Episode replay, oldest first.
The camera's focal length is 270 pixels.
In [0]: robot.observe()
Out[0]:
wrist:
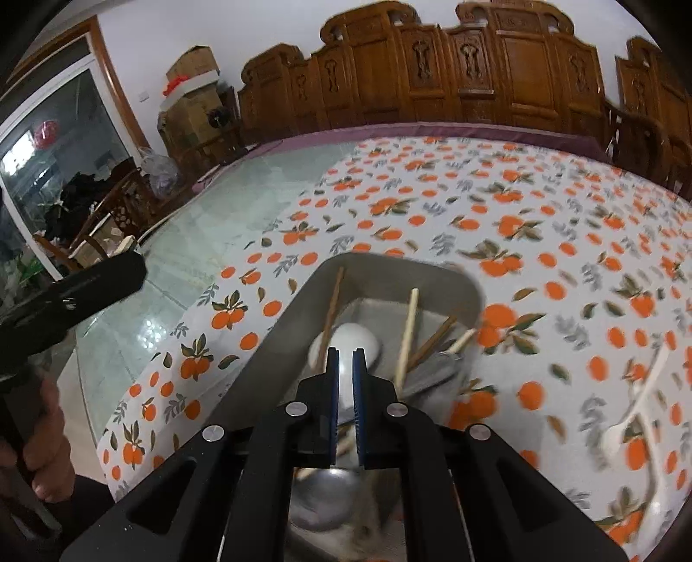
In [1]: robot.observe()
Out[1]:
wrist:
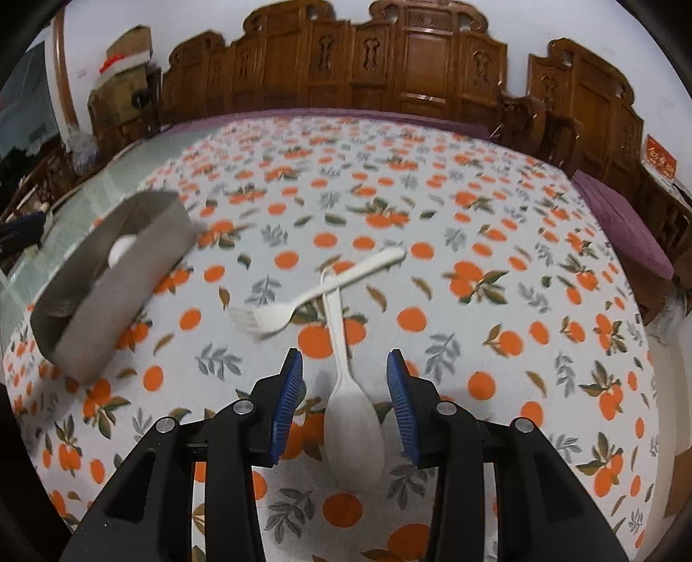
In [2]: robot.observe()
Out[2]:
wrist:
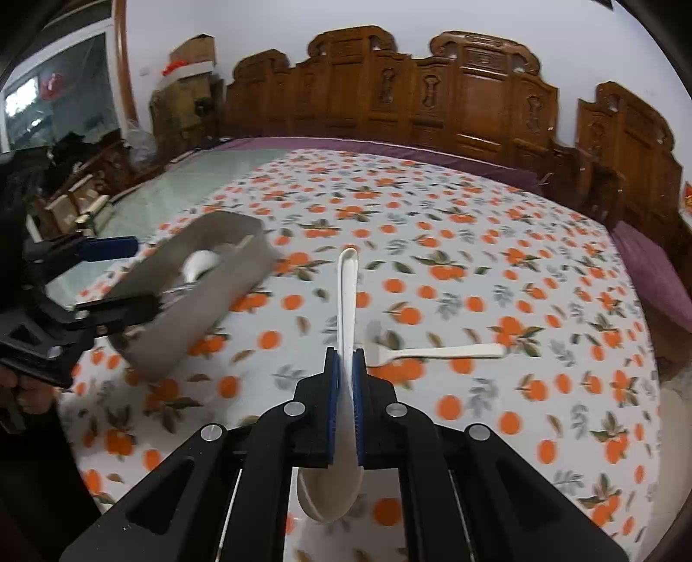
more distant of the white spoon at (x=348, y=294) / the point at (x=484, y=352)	the point at (x=484, y=352)
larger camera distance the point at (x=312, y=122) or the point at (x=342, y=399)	the point at (x=312, y=122)
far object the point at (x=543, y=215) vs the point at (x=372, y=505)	the point at (x=543, y=215)
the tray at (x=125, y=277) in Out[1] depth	6.7 in
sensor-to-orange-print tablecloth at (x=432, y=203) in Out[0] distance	12.4 in
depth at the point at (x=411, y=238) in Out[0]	11.0 in
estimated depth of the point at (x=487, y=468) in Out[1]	4.5 in
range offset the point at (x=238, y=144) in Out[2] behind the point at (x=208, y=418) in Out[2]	47.6 in
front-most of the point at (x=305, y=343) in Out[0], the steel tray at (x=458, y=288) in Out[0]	the steel tray at (x=458, y=288) in Out[0]
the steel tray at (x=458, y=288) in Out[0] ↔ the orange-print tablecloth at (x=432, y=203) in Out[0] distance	7.4 in
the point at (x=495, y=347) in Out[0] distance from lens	6.8 in
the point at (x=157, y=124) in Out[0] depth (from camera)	53.9 in
